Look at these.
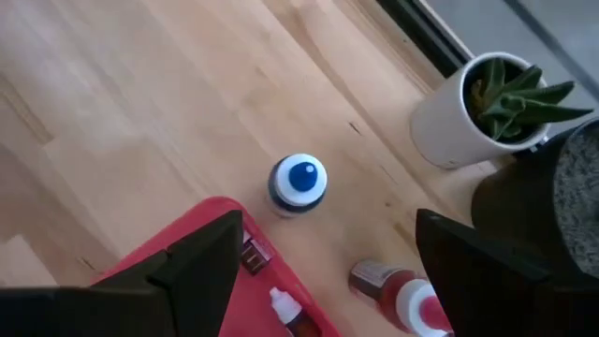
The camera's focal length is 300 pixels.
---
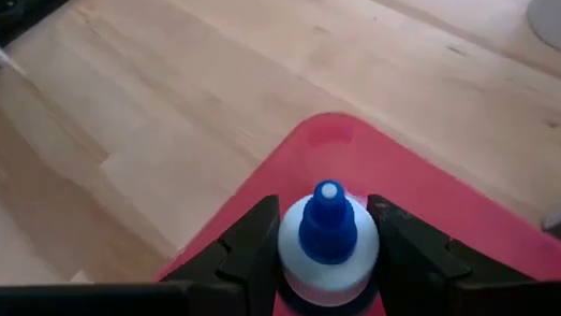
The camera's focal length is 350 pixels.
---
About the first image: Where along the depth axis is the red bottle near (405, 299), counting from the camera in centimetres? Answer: 16.1
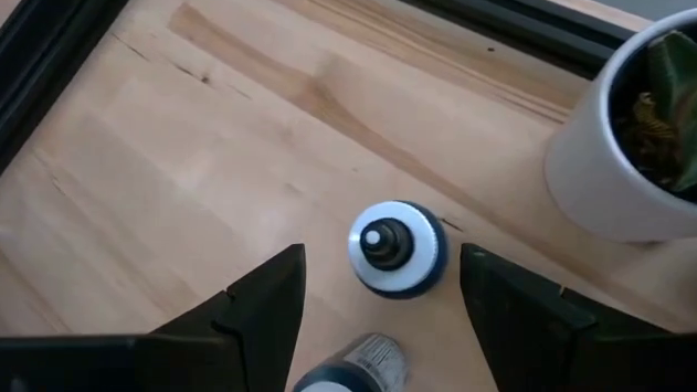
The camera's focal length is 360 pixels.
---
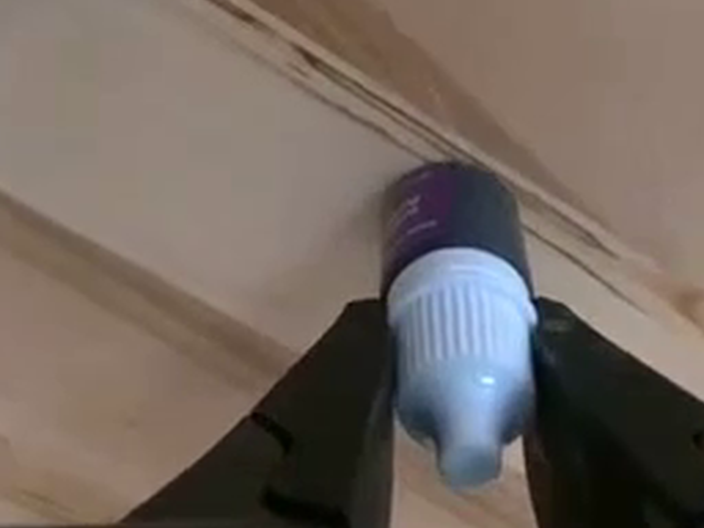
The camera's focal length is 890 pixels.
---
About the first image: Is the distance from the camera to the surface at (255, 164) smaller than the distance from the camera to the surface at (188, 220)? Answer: no
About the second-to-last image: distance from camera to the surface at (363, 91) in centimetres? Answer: 22.4
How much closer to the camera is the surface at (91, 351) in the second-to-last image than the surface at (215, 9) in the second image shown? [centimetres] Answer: 25.0
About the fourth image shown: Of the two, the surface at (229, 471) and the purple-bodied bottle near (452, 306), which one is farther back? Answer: purple-bodied bottle near (452, 306)
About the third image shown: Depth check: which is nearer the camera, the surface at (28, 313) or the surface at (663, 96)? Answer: surface at (663, 96)
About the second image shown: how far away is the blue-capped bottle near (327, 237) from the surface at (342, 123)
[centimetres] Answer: 7.4
